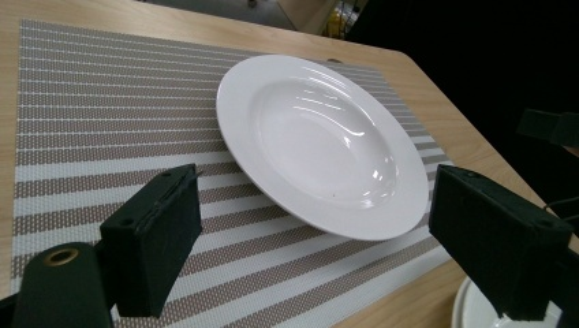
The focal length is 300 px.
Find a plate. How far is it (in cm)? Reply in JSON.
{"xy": [322, 148], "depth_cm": 29.9}
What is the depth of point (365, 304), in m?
0.214
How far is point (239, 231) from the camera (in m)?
0.207
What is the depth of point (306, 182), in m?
0.258
